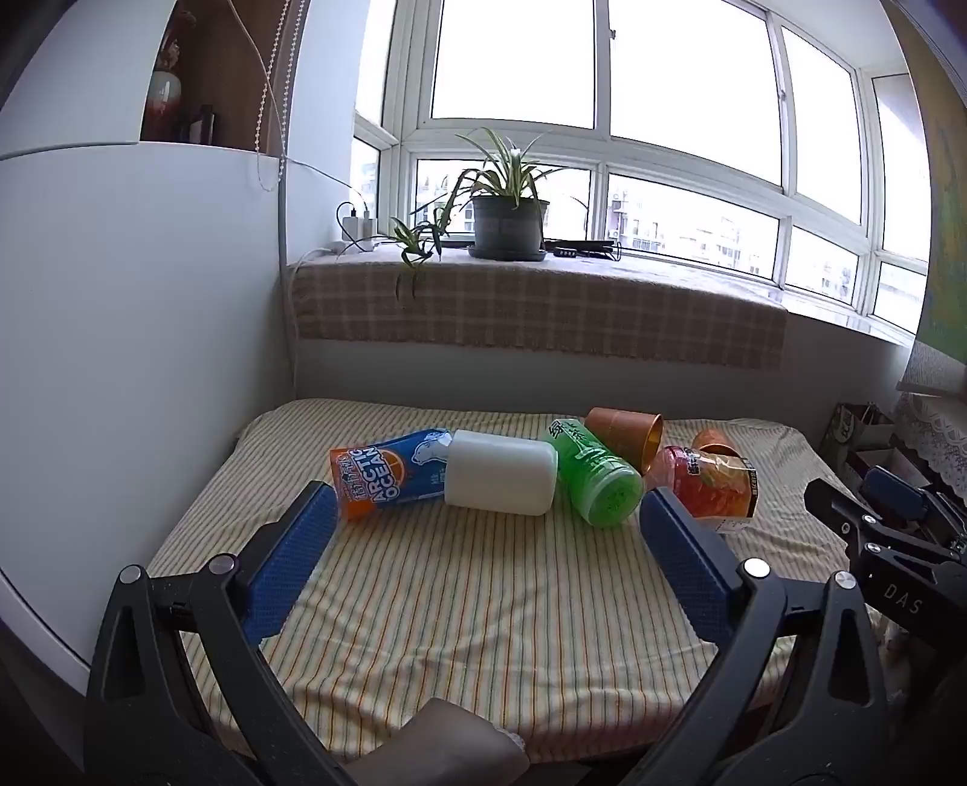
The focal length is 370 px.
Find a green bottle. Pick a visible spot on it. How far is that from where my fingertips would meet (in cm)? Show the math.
Where the fingertips would meet: at (484, 480), depth ≈ 13.1 cm
Green bottle: at (596, 475), depth ≈ 30.7 cm
Forward = object depth - fingertip depth = 30.7 - 13.1 = 17.6 cm
Right of the fingertips ≈ 9.7 cm
Down from the fingertips ≈ 4.5 cm
Total distance = √(forward² + right² + down²) = √(17.6² + 9.7² + 4.5²) = 20.6 cm
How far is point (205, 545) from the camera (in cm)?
24.8
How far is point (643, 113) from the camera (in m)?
1.018
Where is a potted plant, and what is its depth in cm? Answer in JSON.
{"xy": [507, 223], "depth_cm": 60.4}
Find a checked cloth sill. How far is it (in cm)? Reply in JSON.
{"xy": [537, 308], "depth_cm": 56.5}
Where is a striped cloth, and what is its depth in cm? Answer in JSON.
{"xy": [483, 604], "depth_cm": 24.4}
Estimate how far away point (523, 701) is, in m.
0.169
